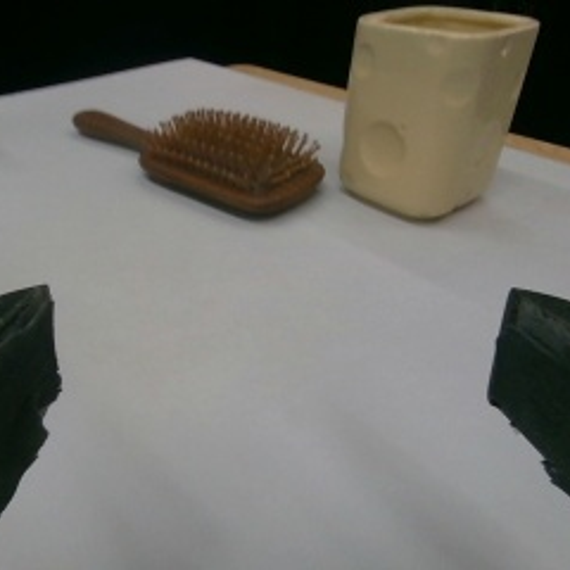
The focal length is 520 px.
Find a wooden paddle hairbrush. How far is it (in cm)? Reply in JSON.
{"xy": [222, 155], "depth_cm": 33.9}
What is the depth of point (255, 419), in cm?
20.2
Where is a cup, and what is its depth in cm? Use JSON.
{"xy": [440, 60], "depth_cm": 26.6}
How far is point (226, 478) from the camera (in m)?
0.181
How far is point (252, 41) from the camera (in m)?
1.532
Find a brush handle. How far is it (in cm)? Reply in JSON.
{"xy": [96, 124], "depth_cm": 43.8}
